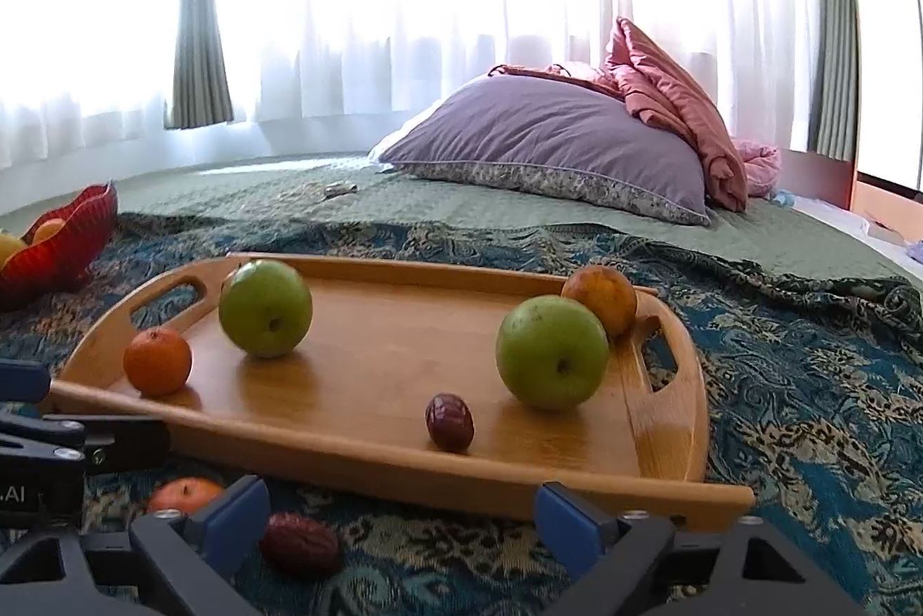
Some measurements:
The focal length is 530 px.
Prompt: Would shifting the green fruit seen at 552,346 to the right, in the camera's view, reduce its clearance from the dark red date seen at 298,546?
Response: No

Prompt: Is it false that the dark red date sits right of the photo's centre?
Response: Yes

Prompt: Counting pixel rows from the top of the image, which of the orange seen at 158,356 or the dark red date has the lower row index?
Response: The orange

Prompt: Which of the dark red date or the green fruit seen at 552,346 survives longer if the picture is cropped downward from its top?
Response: The dark red date

